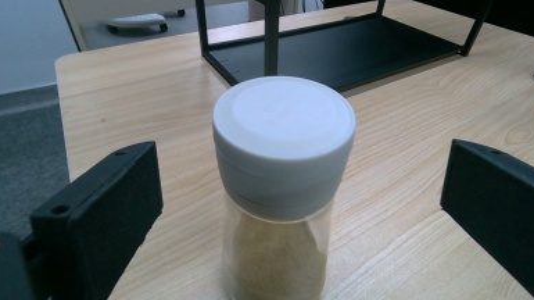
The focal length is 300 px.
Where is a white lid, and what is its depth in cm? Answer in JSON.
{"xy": [285, 118], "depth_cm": 14.3}
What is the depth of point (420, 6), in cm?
76.8
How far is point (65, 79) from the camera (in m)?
0.454
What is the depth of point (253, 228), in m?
0.160
